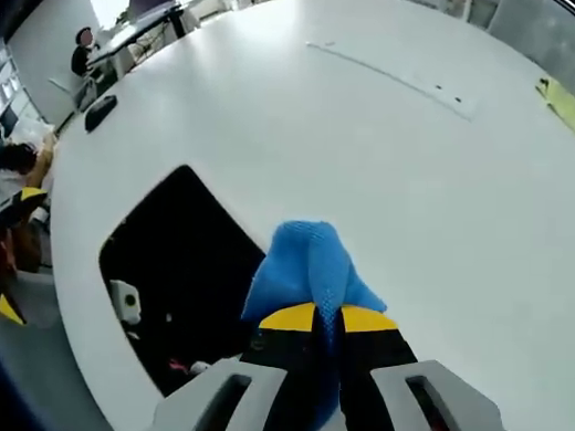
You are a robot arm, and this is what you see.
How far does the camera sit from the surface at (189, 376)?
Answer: 14 centimeters
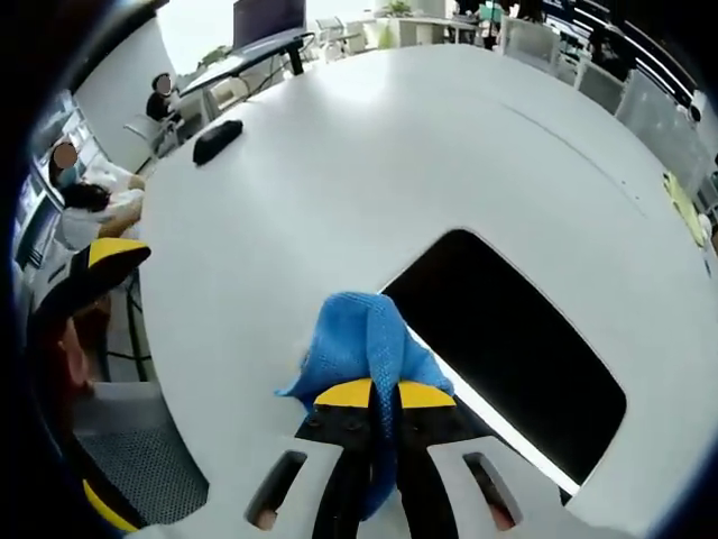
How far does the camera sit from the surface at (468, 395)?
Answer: 12 centimeters
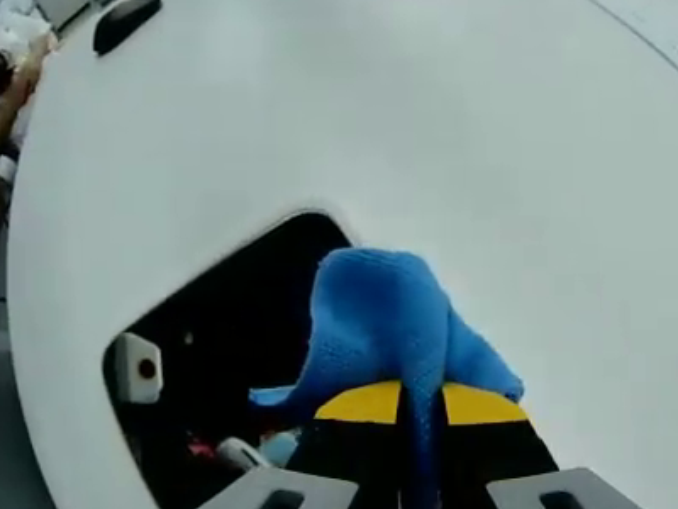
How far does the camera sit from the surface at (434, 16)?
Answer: 21 centimeters
